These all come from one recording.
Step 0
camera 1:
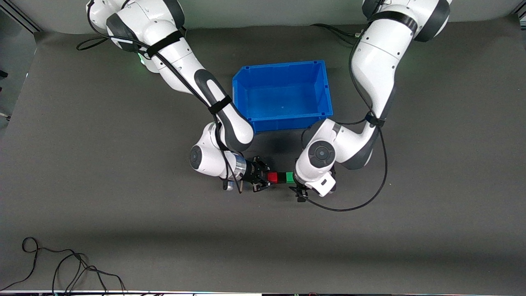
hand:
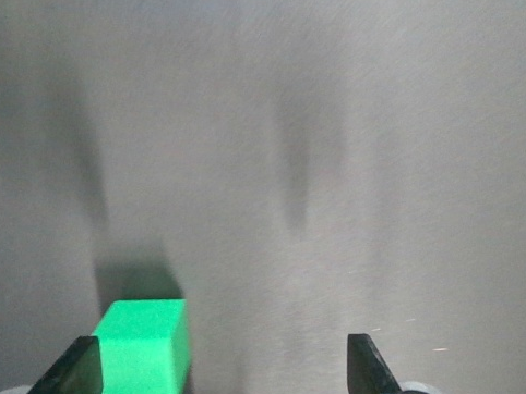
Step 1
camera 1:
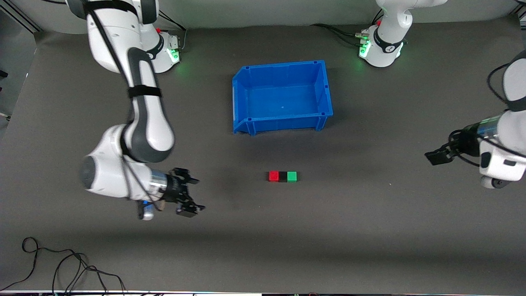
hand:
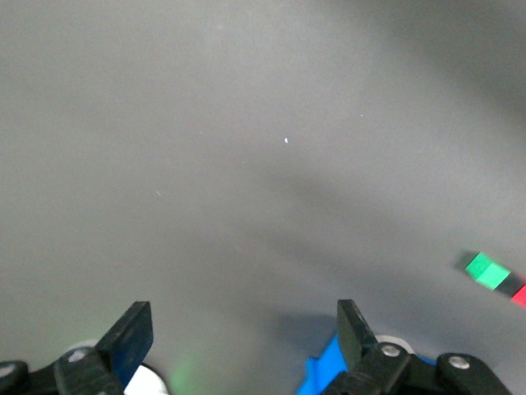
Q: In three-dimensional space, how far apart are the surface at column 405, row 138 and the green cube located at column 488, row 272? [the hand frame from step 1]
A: 25.8cm.
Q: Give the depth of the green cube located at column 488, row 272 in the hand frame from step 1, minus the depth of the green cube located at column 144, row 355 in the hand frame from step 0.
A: 33.7cm.
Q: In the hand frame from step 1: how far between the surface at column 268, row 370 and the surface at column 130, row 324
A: 58.2cm.
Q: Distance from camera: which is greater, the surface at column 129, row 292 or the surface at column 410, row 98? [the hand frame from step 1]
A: The surface at column 129, row 292.
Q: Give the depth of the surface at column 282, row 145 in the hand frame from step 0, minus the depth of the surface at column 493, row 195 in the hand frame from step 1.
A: -28.9cm.
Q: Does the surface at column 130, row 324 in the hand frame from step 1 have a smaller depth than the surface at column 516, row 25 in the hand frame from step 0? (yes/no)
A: Yes.
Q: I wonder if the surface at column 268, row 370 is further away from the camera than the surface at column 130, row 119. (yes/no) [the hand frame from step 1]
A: Yes.
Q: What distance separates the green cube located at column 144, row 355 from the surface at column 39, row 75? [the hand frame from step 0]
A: 12.9cm.
